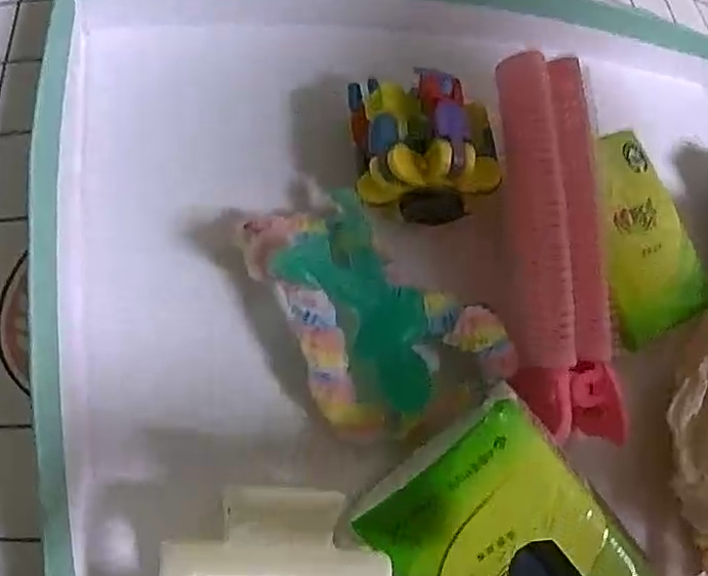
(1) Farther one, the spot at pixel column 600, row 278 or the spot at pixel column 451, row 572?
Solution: spot at pixel column 600, row 278
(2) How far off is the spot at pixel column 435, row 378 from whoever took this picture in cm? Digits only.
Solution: 15.6
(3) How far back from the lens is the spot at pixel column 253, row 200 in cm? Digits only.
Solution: 15.9
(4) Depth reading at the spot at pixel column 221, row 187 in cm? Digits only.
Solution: 15.8
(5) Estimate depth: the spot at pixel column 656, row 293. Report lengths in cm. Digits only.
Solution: 17.6
